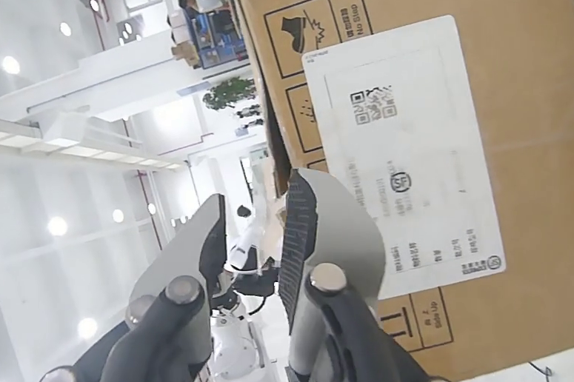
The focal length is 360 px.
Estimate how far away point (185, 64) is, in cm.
564.9
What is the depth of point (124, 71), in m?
5.491
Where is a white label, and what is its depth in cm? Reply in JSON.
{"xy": [391, 96], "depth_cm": 16.4}
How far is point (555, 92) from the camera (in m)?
0.159
